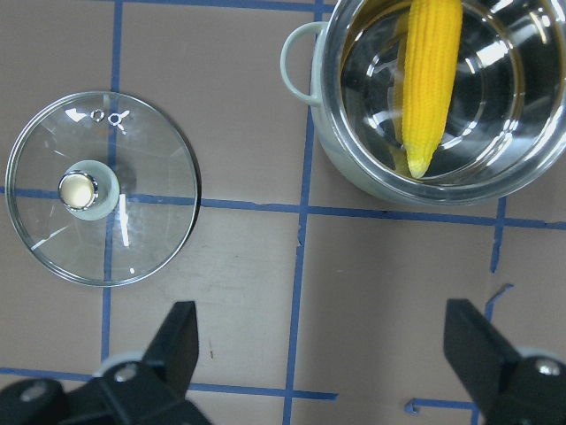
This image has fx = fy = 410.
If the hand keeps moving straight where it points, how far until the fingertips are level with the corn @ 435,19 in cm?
Roughly 27.9 cm.

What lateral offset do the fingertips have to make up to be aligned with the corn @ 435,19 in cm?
12.1 cm to the right.

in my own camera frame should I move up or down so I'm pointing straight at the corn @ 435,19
Up.

